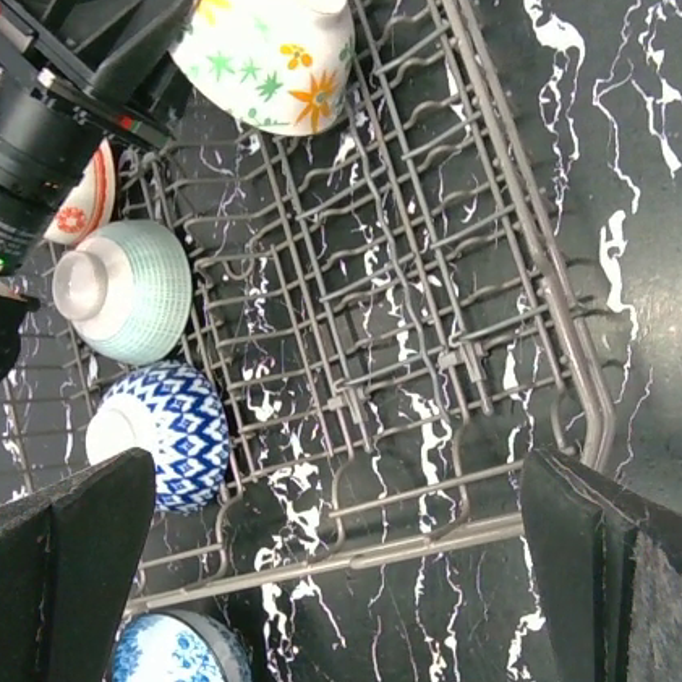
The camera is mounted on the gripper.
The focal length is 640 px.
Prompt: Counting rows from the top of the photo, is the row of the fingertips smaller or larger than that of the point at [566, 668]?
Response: smaller

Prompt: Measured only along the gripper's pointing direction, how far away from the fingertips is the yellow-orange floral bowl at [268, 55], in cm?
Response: roughly 25.5 cm

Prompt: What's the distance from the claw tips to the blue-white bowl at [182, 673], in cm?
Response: roughly 41.9 cm

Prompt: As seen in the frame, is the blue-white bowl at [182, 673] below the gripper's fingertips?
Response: yes

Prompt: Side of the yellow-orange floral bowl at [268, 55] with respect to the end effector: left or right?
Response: left

